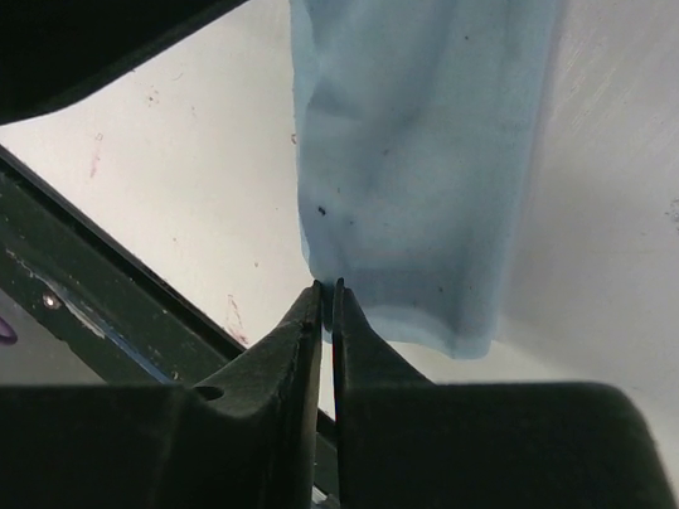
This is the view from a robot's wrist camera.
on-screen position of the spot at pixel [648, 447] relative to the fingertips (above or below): Below.
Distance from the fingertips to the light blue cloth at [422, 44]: 75 millimeters.
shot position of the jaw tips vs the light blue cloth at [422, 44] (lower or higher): Lower.
